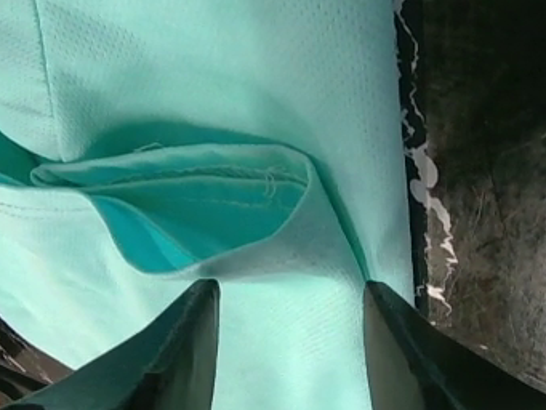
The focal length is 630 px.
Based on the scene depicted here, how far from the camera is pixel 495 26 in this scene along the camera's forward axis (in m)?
0.11

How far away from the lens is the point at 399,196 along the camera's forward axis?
0.471 feet

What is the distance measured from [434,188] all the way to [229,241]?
0.06 m

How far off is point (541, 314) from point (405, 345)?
0.07 meters

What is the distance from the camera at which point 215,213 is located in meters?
0.17

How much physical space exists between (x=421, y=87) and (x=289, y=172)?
1.55 inches

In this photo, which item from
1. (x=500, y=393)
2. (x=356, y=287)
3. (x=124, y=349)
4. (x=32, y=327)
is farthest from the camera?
(x=32, y=327)

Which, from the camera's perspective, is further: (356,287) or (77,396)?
(356,287)

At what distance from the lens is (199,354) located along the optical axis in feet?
0.39

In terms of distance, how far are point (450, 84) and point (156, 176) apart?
0.274ft

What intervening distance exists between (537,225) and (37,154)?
0.14m

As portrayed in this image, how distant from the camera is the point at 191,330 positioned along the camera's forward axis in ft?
0.37

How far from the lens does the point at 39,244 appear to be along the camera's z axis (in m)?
0.21

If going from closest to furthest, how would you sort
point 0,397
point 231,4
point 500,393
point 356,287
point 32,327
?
point 500,393, point 231,4, point 356,287, point 32,327, point 0,397

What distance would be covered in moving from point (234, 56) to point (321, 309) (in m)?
0.08

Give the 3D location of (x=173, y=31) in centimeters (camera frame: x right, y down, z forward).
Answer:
(-2.1, -3.7, 13.6)

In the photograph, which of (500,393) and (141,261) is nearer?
(500,393)

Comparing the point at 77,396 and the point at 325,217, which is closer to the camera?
the point at 77,396

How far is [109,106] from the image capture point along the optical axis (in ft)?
0.53

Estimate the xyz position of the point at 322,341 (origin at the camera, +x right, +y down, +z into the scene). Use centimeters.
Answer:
(1.5, 4.3, 19.4)

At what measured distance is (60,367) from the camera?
0.43m

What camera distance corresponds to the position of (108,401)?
8.0cm

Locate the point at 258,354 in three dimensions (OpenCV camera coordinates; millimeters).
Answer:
(-5, 54, 224)
